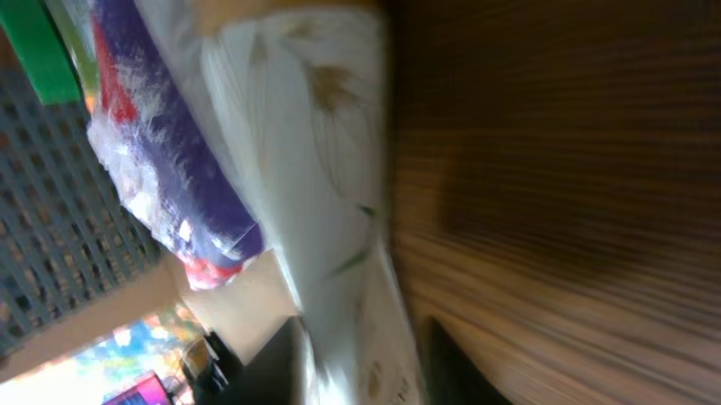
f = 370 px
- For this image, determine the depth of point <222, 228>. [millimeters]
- 147 mm
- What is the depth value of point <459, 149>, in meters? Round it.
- 0.10 m
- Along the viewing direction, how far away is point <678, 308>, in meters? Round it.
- 0.07 m
